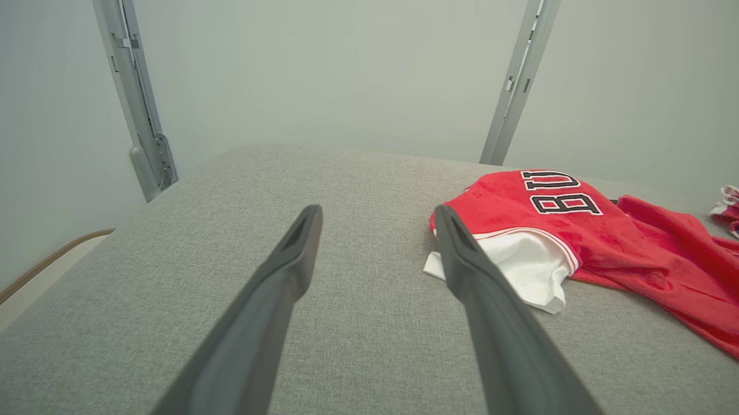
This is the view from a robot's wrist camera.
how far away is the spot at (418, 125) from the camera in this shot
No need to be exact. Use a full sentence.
The range from the camera to the spot at (418, 125) is 80 centimetres.
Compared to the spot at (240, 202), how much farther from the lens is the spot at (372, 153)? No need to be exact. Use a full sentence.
Seen from the camera, the spot at (372, 153) lies further off than the spot at (240, 202) by about 18 centimetres.
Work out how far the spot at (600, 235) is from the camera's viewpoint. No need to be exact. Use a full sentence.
The camera sees the spot at (600, 235) at a depth of 29 centimetres.
